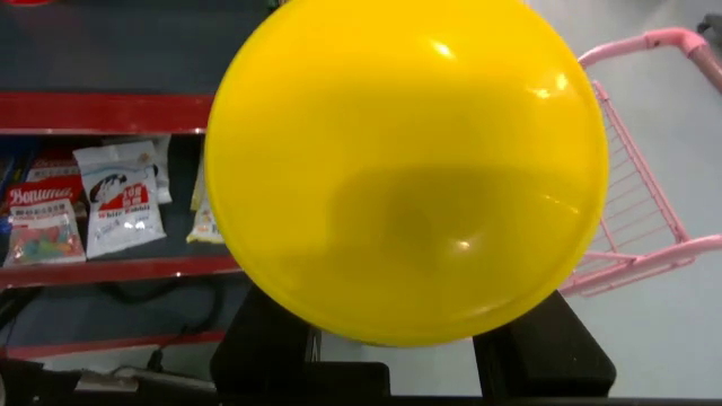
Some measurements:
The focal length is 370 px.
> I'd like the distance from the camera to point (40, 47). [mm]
380 mm
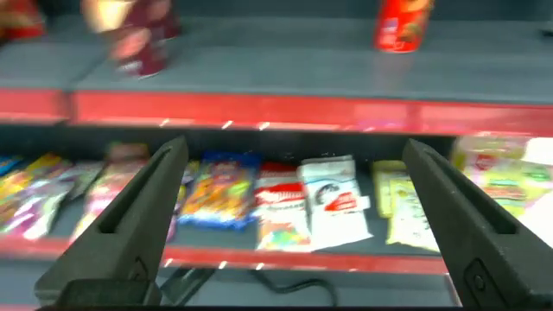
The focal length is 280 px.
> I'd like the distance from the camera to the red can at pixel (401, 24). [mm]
425 mm
